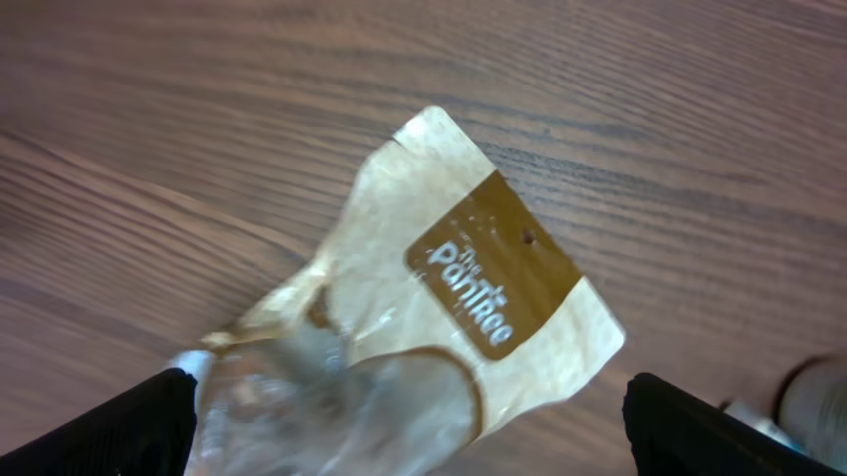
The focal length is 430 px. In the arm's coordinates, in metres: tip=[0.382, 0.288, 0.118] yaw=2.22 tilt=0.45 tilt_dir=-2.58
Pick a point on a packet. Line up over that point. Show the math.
Packet: pixel (440, 328)
Spot straight below the gripper: (410, 308)
Offset right in the image ~ 0.016 m
Offset up in the image ~ -0.010 m
Image right, in the arm's axes = (cos(yaw), sin(yaw)) = (cos(2.22), sin(2.22)) = (-0.605, 0.797)
Image up, in the arm's axes = (-sin(yaw), cos(yaw)) = (-0.797, -0.605)
Move = offset right * image right + offset up * image up = 0.016 * (-0.605, 0.797) + (-0.010) * (-0.797, -0.605) = (-0.002, 0.019) m
New position = tip + move = (0.382, 0.288) + (-0.002, 0.019) = (0.380, 0.307) m
Length of the move = sqrt((-0.002)**2 + 0.019**2) = 0.019 m
Lined up before moving (within 0.02 m)? 0.019 < 0.02, so yes
